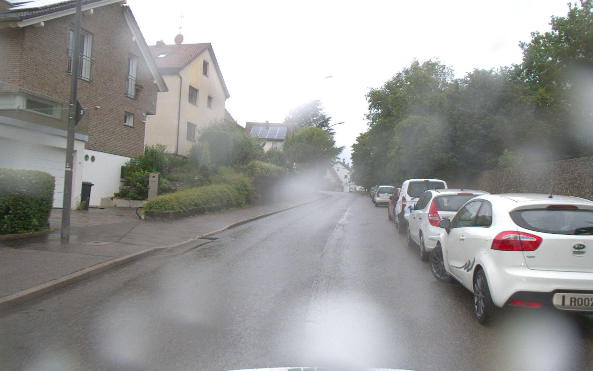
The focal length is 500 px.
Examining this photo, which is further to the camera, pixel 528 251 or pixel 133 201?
pixel 133 201

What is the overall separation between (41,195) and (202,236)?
4505 mm

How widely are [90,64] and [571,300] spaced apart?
2397 centimetres

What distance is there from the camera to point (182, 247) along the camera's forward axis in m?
11.9

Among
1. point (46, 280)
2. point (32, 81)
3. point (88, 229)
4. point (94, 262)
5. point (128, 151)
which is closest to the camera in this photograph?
point (46, 280)

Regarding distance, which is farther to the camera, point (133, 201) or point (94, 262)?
point (133, 201)

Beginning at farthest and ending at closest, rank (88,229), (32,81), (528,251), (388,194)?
(388,194) > (32,81) > (88,229) > (528,251)

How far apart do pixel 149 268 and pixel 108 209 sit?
45.8 ft

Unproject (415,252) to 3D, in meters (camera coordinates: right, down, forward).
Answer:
(2.79, 1.63, 12.18)

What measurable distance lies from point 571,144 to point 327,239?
34.8 meters

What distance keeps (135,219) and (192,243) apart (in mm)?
5765

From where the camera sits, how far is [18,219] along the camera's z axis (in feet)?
37.0

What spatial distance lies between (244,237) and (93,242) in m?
4.48

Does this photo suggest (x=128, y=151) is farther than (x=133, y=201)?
Yes

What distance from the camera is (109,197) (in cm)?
2555

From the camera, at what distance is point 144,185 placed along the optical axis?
2441 centimetres

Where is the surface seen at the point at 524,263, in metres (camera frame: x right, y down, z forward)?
(2.38, 0.83, 5.32)

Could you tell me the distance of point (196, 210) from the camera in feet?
66.4

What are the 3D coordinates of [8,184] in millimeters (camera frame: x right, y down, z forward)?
(-6402, 40, 10896)

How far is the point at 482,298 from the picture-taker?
535 centimetres

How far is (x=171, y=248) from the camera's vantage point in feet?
38.8

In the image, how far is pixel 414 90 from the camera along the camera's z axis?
4893 cm

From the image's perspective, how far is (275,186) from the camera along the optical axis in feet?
126
